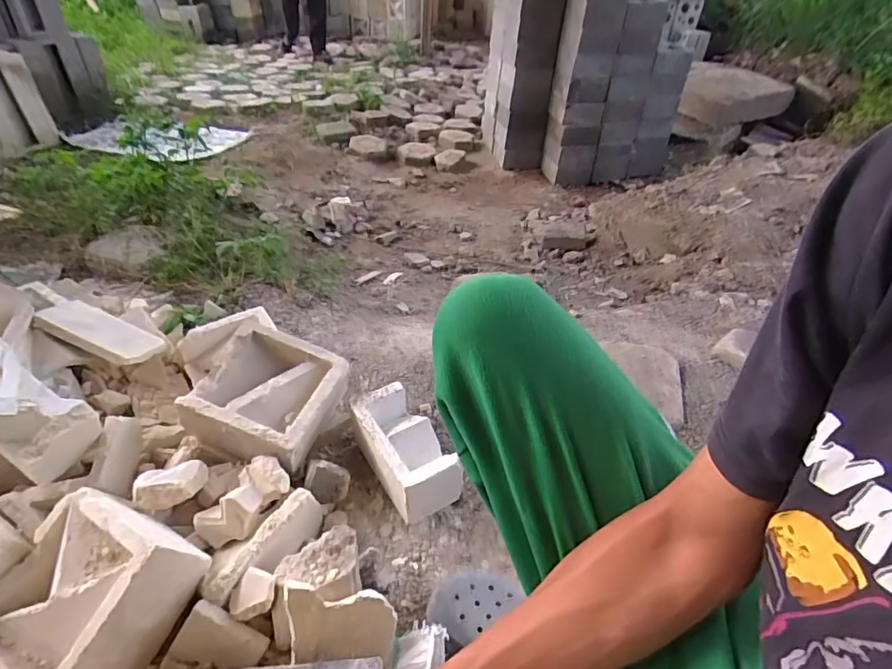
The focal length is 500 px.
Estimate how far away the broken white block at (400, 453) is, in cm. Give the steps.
Opposite edges: (371, 391), (440, 510)
True size ≈ 22.8 cm
Apparent size = √((440 − 371)² + (510 − 391)²) = 138 px
Distance from the camera = focal length × true size / apparent size = 500 × 22.8 / 138 = 82.6 cm
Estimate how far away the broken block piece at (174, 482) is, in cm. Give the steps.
Opposite edges: (132, 496), (208, 477)
True size ≈ 11.3 cm
Apparent size = √((208 − 132)² + (496 − 477)²) = 78 px
Distance from the camera = focal length × true size / apparent size = 500 × 11.3 / 78 = 72.4 cm
